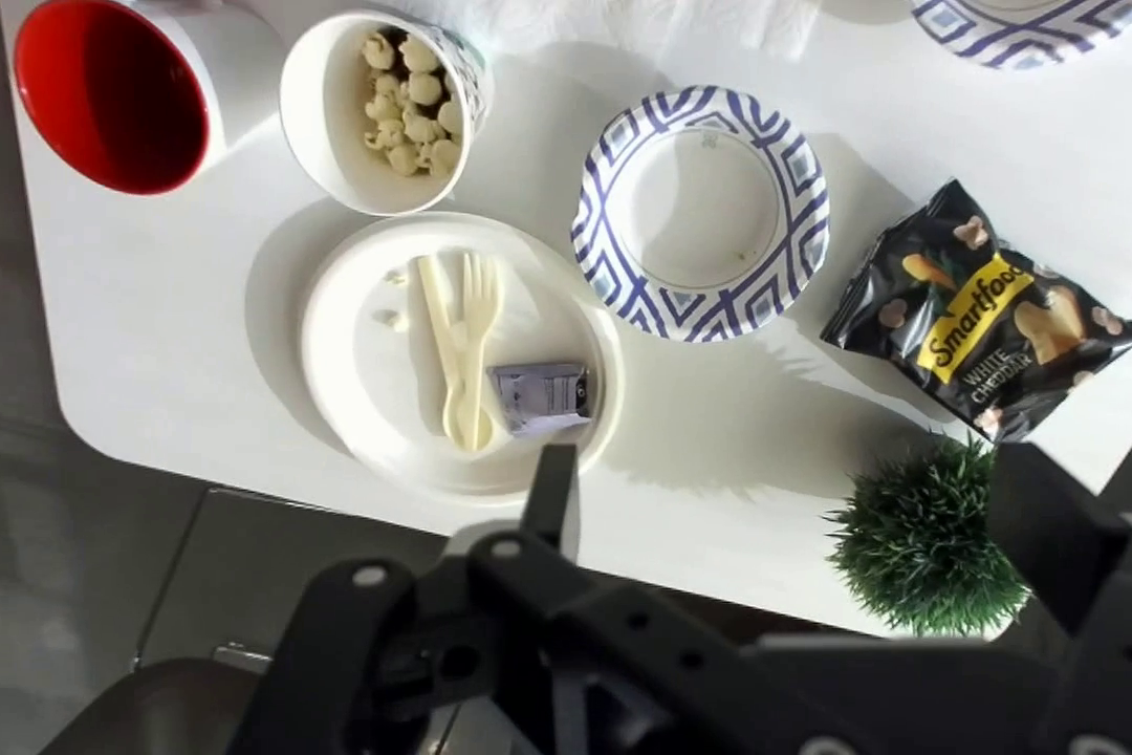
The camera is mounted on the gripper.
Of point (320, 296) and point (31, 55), point (320, 296) is lower.
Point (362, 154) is 8 cm above the work surface.
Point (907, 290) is 2 cm above the work surface.
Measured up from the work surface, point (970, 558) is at 11 cm.
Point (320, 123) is 9 cm above the work surface.
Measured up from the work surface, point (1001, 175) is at 0 cm.
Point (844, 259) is 0 cm above the work surface.
